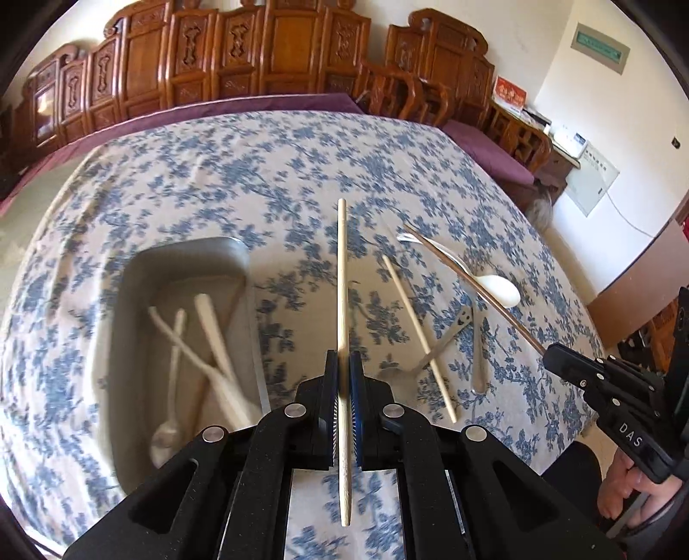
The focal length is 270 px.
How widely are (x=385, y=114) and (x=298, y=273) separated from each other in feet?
2.80

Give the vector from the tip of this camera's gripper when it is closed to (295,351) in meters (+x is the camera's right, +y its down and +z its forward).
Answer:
(-0.042, 0.016, 0.092)

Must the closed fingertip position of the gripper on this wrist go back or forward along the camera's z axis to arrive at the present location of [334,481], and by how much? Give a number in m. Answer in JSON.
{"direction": "forward", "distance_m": 0.037}

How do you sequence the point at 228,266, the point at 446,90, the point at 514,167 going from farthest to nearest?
the point at 514,167, the point at 446,90, the point at 228,266

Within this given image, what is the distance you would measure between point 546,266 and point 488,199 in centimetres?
17.6

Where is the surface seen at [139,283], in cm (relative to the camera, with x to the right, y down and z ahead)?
(-19.1, -0.9, 19.4)

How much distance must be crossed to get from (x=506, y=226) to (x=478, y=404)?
1.135ft

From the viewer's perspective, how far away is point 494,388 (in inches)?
9.20

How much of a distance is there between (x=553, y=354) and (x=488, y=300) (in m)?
0.15

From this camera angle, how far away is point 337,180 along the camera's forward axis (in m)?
0.38

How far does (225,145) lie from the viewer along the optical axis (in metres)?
0.40

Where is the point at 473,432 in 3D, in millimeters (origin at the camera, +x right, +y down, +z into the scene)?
(38, 41, 64)

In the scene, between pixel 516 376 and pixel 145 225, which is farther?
pixel 145 225

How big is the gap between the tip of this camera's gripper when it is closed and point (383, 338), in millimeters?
121

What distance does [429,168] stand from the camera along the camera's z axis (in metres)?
0.47

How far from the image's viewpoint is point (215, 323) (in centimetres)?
21.0

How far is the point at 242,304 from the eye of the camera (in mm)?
235

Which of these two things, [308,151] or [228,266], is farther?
[308,151]

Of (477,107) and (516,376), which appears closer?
(516,376)

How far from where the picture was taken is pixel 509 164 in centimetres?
90.6

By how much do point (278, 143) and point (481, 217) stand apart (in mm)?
386

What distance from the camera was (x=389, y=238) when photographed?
0.32 meters

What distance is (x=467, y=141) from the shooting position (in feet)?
2.93

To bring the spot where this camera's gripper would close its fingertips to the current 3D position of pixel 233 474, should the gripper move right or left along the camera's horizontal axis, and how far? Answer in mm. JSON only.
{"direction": "left", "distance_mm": 33}

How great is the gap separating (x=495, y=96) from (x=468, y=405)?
1.79 m

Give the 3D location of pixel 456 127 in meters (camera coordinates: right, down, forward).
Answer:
(0.552, -0.810, 1.029)

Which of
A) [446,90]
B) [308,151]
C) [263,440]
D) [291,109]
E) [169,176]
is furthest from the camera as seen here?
[291,109]
